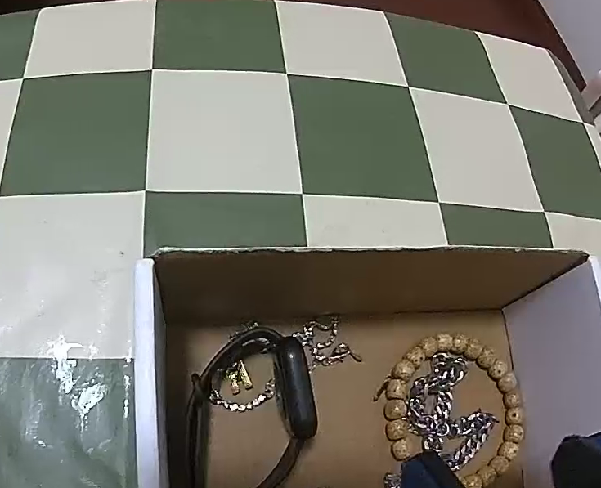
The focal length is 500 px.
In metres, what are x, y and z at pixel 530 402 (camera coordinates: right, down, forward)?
(0.114, 0.071, 0.216)

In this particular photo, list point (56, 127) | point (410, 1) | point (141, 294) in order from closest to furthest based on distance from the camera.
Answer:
point (141, 294) → point (56, 127) → point (410, 1)

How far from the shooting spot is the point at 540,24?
106.1cm

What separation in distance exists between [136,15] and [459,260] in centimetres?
23.4

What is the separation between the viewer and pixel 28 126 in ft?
0.753

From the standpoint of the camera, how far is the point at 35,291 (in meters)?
0.197

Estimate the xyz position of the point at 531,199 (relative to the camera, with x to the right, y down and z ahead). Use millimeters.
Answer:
(140, -30, 280)

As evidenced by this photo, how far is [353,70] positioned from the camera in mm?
287

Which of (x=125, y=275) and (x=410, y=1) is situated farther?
(x=410, y=1)

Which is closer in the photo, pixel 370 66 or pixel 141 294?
pixel 141 294

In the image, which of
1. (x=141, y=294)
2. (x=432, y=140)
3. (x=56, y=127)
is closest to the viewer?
(x=141, y=294)

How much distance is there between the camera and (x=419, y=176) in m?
0.265

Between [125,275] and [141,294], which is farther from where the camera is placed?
[125,275]

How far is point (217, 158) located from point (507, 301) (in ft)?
0.519

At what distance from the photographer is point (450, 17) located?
1053 mm

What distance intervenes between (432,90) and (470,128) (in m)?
0.033

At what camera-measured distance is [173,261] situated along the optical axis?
0.149 m

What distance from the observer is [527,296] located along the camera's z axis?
8.79 inches

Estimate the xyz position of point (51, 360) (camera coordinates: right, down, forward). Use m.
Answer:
(-0.104, 0.048, 0.187)

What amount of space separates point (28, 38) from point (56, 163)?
3.99 inches

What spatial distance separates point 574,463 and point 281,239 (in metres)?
0.156

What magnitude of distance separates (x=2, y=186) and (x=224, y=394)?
14.7cm

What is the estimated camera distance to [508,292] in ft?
0.718
